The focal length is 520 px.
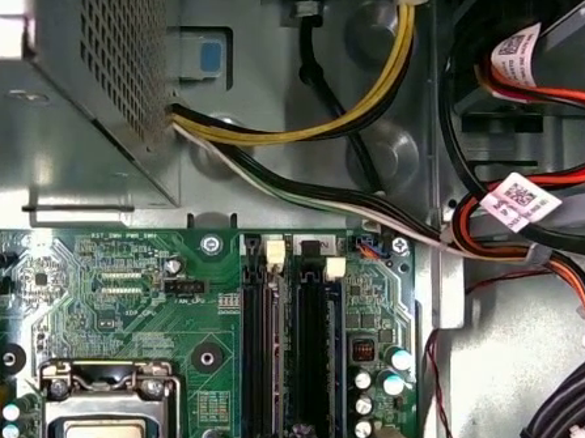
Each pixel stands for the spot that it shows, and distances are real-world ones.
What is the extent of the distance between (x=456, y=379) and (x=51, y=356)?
16.4 cm

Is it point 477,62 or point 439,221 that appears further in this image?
point 439,221

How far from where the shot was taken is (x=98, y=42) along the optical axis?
0.088 m

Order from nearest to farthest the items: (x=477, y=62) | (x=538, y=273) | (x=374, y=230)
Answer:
(x=477, y=62), (x=374, y=230), (x=538, y=273)

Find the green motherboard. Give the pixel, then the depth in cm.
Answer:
[121, 285], 19.3 cm

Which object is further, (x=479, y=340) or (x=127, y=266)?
(x=479, y=340)

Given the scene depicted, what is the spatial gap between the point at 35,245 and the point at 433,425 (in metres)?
0.174

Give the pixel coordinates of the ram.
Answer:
(313,337)

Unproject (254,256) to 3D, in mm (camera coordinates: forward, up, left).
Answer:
(196, -15, 15)

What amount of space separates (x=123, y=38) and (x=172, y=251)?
10.2 cm

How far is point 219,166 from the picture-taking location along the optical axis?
0.211 m

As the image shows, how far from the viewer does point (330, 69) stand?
22.1 cm

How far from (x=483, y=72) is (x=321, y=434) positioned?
0.132m

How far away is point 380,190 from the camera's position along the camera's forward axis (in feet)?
0.706

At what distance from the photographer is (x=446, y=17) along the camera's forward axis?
223 mm

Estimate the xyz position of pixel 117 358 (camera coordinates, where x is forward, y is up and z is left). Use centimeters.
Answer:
(18.9, -5.3, 6.7)

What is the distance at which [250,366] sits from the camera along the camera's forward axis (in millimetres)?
190

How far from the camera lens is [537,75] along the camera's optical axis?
0.172m

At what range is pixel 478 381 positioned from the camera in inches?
8.69
